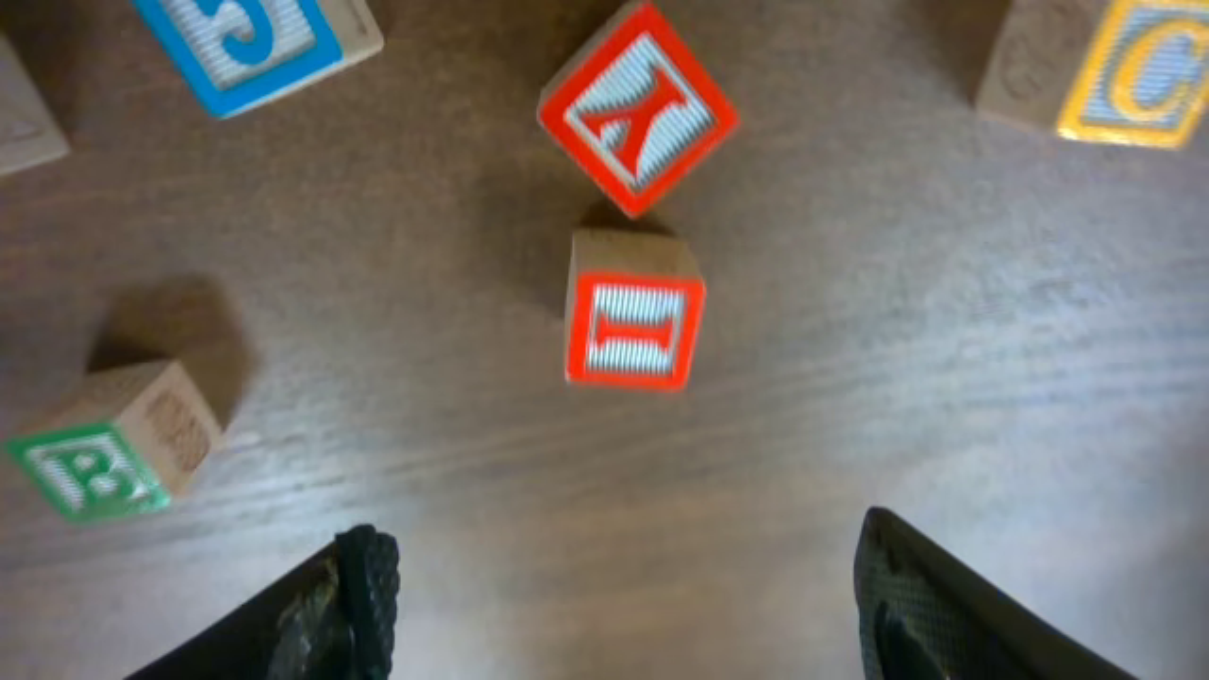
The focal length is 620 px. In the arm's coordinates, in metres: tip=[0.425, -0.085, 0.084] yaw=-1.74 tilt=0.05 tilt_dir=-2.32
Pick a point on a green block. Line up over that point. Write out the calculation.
Green block: at (99, 482)
Going straight down, the gripper lands at: (591, 362)
Error right in the image ≈ -0.130 m
Error up in the image ≈ -0.034 m
Image right, in the arm's axes = (cos(yaw), sin(yaw)) = (cos(-1.74), sin(-1.74)) = (-0.168, -0.986)
Image up, in the arm's axes = (-sin(yaw), cos(yaw)) = (0.986, -0.168)
Move = error right × image right + error up × image up = -0.130 × (-0.168, -0.986) + (-0.034) × (0.986, -0.168) = (-0.012, 0.134) m
Goal = tip + move = (0.425, -0.085) + (-0.012, 0.134) = (0.413, 0.049) m
Distance to move = √((-0.012)² + 0.134²) = 0.135 m
Lined up before the move (within 0.02 m)? 0.135 ≥ 0.02, so no
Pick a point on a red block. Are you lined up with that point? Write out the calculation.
Red block: at (635, 295)
Going straight down, the gripper lands at: (591, 362)
Error right in the image ≈ 0.010 m
Error up in the image ≈ 0.018 m
Image right, in the arm's axes = (cos(yaw), sin(yaw)) = (cos(-1.74), sin(-1.74)) = (-0.168, -0.986)
Image up, in the arm's axes = (-sin(yaw), cos(yaw)) = (0.986, -0.168)
Move = error right × image right + error up × image up = 0.010 × (-0.168, -0.986) + 0.018 × (0.986, -0.168) = (0.016, -0.013) m
Goal = tip + move = (0.425, -0.085) + (0.016, -0.013) = (0.441, -0.098) m
Distance to move = √(0.016² + (-0.013)²) = 0.021 m
Lined up (within 0.02 m)? 0.021 ≥ 0.02, so no
